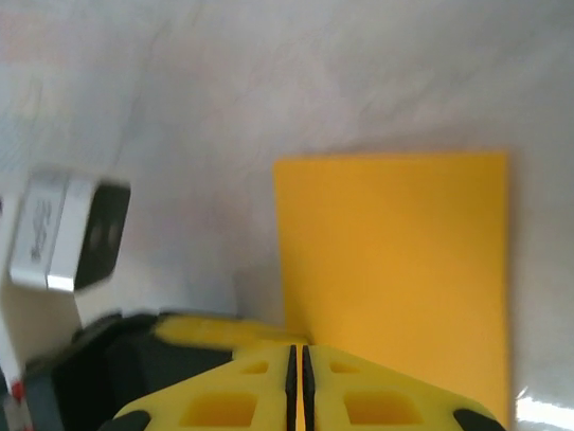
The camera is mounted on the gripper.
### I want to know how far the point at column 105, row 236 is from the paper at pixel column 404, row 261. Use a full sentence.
The 3D distance between the point at column 105, row 236 and the paper at pixel column 404, row 261 comes to 4.5 in.

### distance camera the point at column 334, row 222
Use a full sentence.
The distance from the camera to the point at column 334, row 222 is 6.2 in.

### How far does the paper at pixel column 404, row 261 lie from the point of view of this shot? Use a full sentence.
Relative to the camera, the paper at pixel column 404, row 261 sits at a depth of 5.5 in.

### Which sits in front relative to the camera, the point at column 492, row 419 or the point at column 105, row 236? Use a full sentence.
Looking at the point at column 492, row 419 and the point at column 105, row 236, the camera sits closer to the point at column 492, row 419.

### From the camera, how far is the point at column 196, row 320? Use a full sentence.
The point at column 196, row 320 sits 7.2 in from the camera.

